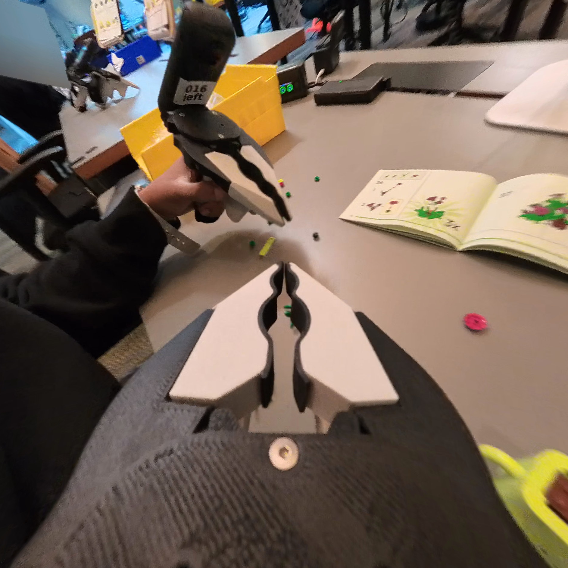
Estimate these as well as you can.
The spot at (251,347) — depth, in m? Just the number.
0.079
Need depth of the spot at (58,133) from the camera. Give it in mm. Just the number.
1076
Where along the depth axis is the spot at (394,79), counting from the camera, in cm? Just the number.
49.1
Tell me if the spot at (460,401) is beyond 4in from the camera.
Yes
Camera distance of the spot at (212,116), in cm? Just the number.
26.8
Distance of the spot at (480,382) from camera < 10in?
Yes
